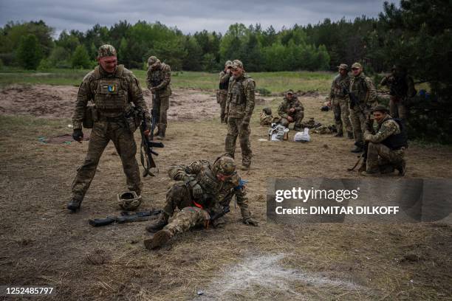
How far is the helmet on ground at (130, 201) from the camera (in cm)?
648.8
